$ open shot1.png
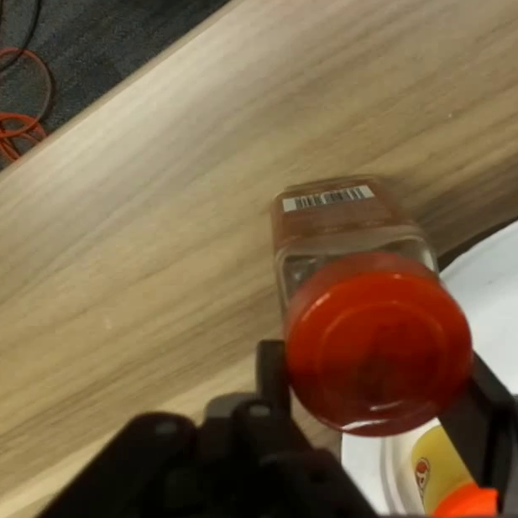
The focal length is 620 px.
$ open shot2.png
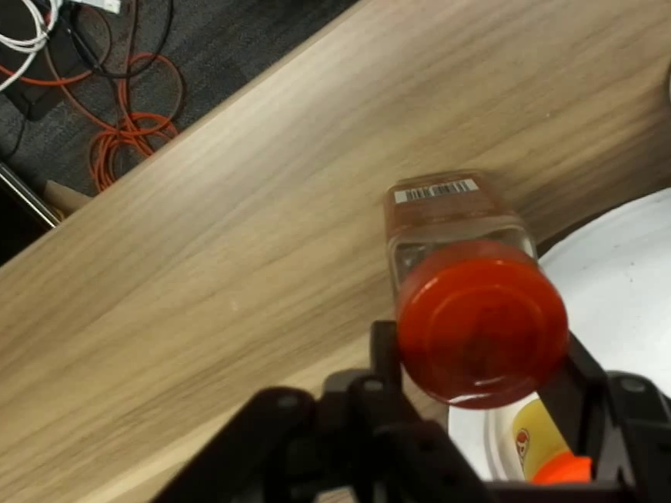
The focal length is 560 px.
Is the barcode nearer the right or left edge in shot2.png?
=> right
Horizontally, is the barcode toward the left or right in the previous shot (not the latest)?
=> right
